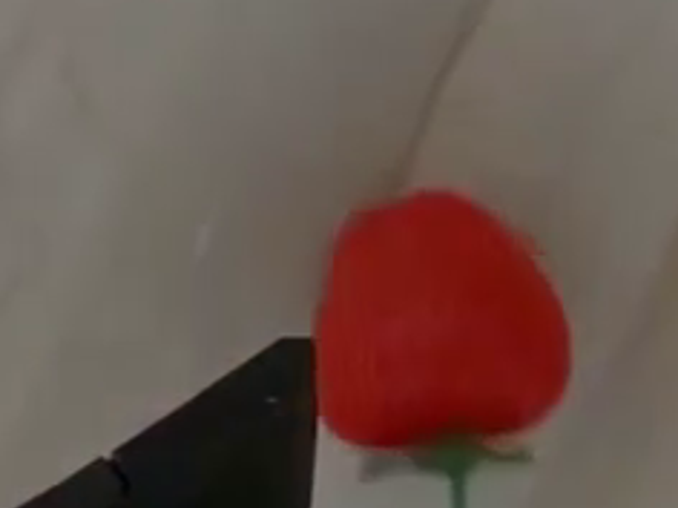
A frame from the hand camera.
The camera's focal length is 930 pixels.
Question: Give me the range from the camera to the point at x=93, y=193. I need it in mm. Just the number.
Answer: 169

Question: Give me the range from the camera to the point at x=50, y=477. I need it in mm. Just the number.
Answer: 182

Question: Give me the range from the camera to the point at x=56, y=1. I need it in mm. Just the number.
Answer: 162

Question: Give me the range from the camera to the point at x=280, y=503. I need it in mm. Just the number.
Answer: 90

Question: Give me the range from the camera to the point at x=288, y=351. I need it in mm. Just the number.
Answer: 102

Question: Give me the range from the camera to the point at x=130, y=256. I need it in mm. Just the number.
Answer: 171

